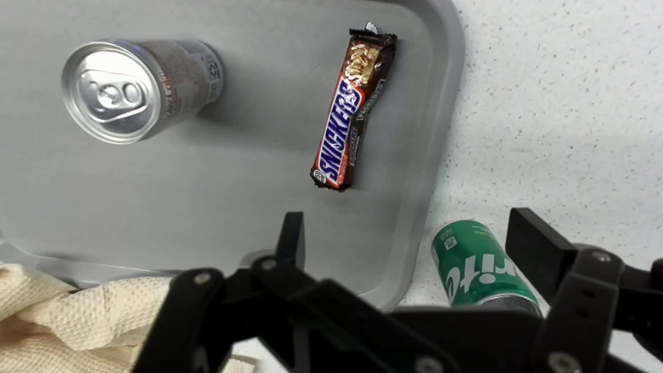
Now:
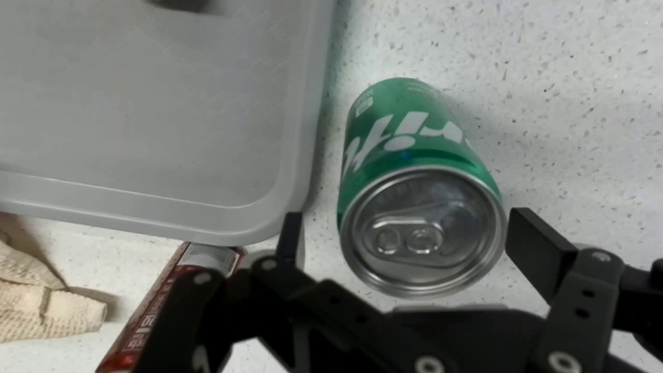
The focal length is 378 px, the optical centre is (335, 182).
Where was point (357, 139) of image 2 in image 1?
[456, 268]
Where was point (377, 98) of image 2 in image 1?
[458, 238]
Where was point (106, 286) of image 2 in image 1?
[252, 352]
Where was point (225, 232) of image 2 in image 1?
hidden
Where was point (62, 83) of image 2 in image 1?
[258, 225]
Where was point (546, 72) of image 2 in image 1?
[550, 214]
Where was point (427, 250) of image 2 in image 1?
hidden
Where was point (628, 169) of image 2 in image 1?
hidden
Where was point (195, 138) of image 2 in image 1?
[334, 254]
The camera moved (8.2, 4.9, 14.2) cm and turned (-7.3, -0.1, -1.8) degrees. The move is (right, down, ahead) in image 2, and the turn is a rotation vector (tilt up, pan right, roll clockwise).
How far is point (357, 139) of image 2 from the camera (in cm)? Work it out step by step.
Same point in image 1: (456, 268)
Lens distortion: small
Corrected for the turn = (456, 268) rotated by (7.3, 0.1, 1.8) degrees = (452, 222)
Disparity in x = 452 - 357 = 95 px
Pixels from centre = 452 - 335 = 117 px
Depth = (focal length * move right - pixels from centre * move ahead) / disparity = (378 * 8.2 - 117 * 14.2) / 95 = (3099.6 - 1661.4) / 95 = 1438.2 / 95 = 15.1 cm
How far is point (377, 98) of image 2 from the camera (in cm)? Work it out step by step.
Same point in image 1: (458, 238)
Lens distortion: small
Corrected for the turn = (458, 238) rotated by (7.3, 0.1, 1.8) degrees = (456, 193)
Disparity in y = 193 - 98 = 95 px
Pixels from centre = 193 - 182 = 11 px
Depth = (focal length * move down - pixels from centre * move ahead) / disparity = (378 * 4.9 - 11 * 14.2) / 95 = (1852.2 - 156.2) / 95 = 1696 / 95 = 17.9 cm
